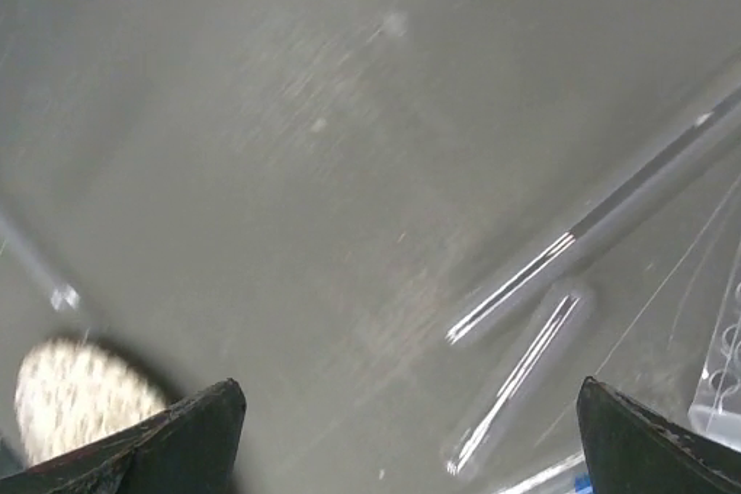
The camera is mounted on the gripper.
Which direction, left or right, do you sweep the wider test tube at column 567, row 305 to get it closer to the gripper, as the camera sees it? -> Left.
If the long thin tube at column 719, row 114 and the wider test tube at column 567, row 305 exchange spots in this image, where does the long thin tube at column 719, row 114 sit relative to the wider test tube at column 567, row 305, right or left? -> Left.
